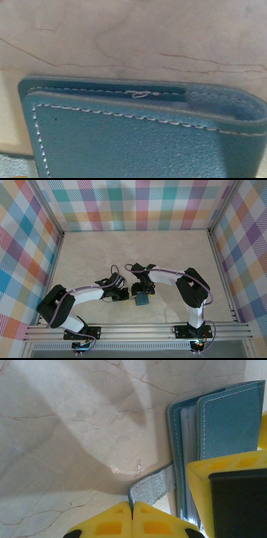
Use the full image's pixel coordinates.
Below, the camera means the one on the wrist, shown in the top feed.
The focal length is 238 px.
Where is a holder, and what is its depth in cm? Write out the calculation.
Location: (139, 164)
Edges: (34, 158), (258, 168)
Span in pixels = √((258 - 34)² + (168 - 158)²) = 224 px
Real span ≈ 6.9 cm
Depth = focal length × real span / span in pixels = 238 × 6.9 / 224 = 7.3 cm
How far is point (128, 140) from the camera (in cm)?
6.7
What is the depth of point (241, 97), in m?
0.069
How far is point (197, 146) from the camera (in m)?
0.063
